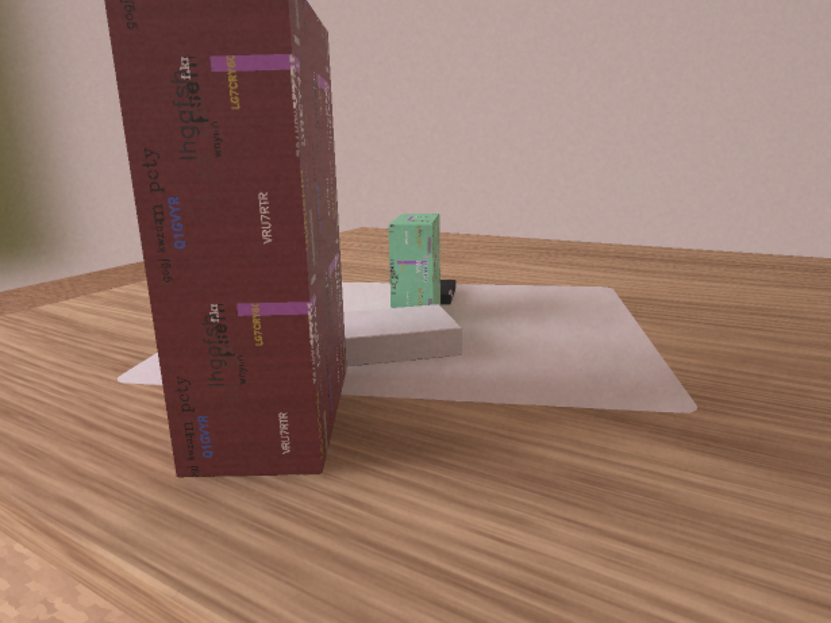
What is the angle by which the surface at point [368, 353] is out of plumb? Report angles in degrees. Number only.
0
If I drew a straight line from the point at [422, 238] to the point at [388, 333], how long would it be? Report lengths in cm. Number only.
11
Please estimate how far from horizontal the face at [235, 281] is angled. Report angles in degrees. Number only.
90
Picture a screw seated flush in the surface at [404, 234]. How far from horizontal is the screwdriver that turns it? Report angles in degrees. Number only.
0
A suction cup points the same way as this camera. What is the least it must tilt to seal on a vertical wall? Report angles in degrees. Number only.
17
